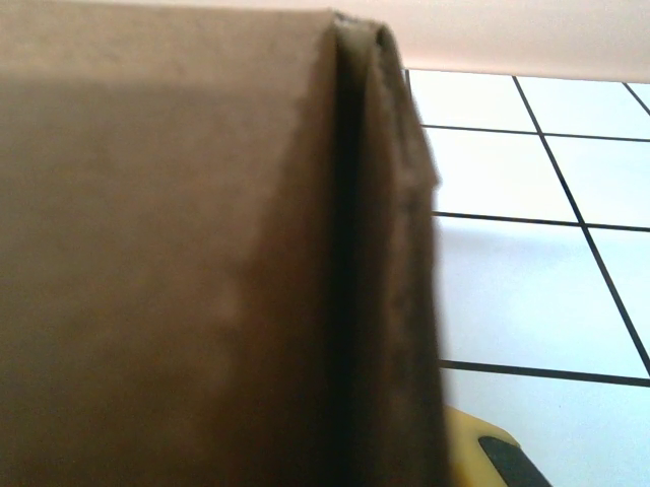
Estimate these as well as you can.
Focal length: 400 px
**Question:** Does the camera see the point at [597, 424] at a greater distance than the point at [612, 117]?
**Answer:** No.

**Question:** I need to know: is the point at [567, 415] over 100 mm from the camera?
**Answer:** Yes.

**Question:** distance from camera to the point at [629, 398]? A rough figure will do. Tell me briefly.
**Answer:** Approximately 173 mm.

